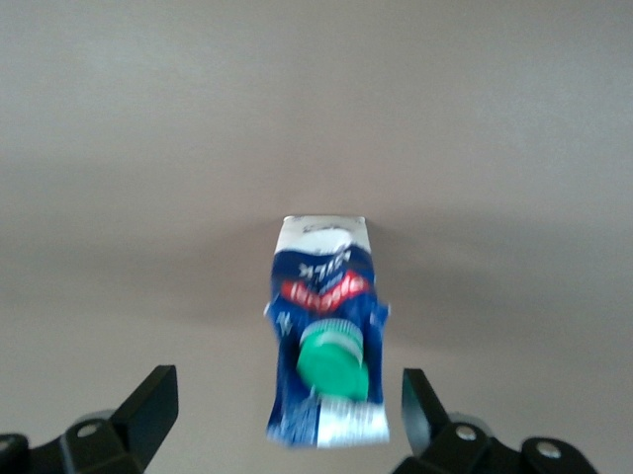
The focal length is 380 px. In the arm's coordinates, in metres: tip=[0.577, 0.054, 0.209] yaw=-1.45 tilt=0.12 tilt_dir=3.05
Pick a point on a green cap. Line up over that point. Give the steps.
Green cap: pixel (330, 365)
Spot straight below the gripper: (296, 361)
Error right in the picture ≈ 0.015 m
Error up in the picture ≈ 0.001 m
Picture right, in the arm's axes = (cos(yaw), sin(yaw)) = (cos(-1.45), sin(-1.45)) = (0.121, -0.993)
Picture up, in the arm's axes = (-sin(yaw), cos(yaw)) = (0.993, 0.121)
Move = error right * picture right + error up * picture up = 0.015 * (0.121, -0.993) + 0.001 * (0.993, 0.121) = (0.003, -0.015) m
Target = tip + move = (0.577, 0.054) + (0.003, -0.015) = (0.580, 0.039) m
Distance to move = sqrt(0.003^2 + (-0.015)^2) = 0.015 m
Lined up already (within 0.02 m)? 0.015 < 0.02, so yes
